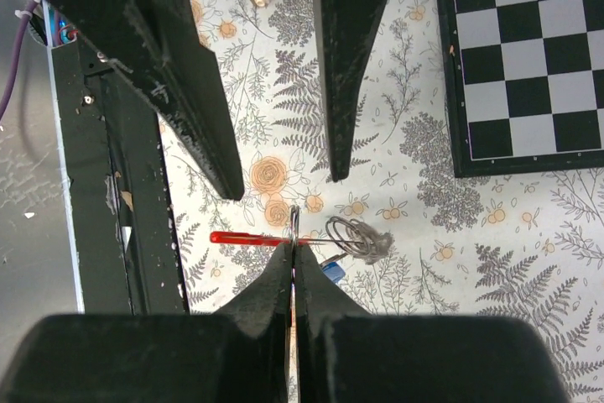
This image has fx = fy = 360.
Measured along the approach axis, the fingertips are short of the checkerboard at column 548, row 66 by 22.2 cm.
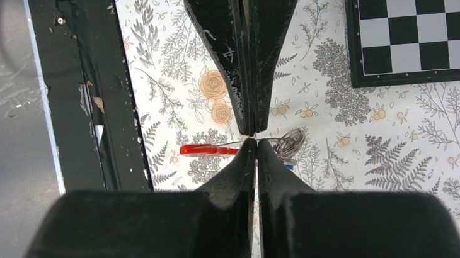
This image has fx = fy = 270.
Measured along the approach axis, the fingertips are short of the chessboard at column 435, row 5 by 23.8 cm.
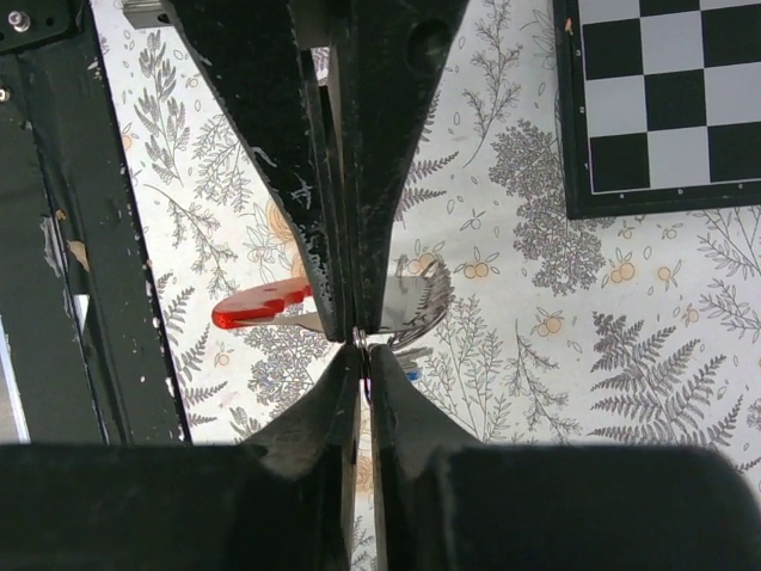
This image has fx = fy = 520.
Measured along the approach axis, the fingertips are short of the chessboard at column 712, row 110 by 20.6 cm.
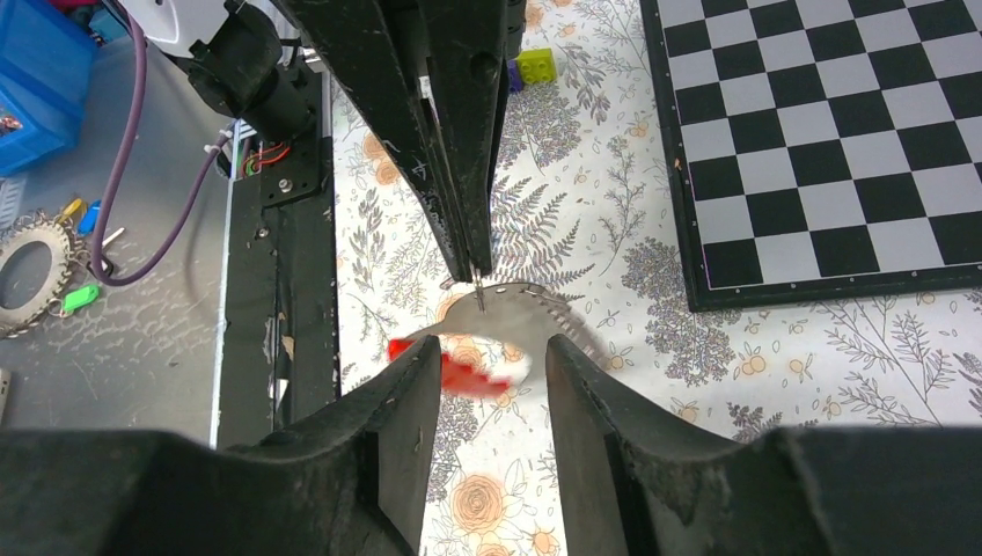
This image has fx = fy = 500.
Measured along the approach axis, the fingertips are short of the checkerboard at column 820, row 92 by 27.6 cm.
